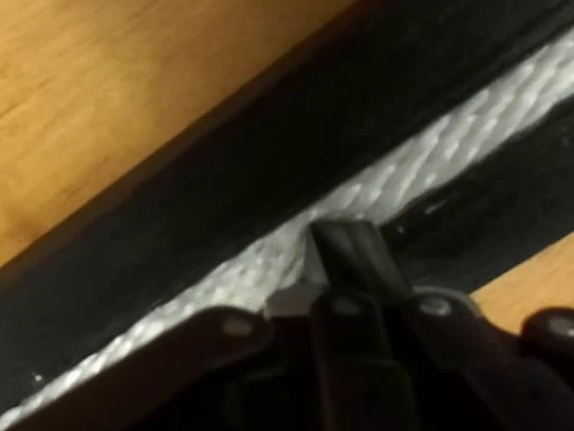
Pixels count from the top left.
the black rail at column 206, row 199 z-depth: 16.7 centimetres
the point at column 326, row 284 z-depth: 14.6 centimetres
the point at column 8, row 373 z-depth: 18.1 centimetres
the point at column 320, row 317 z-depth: 12.7 centimetres
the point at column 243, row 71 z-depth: 21.2 centimetres
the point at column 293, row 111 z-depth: 16.0 centimetres
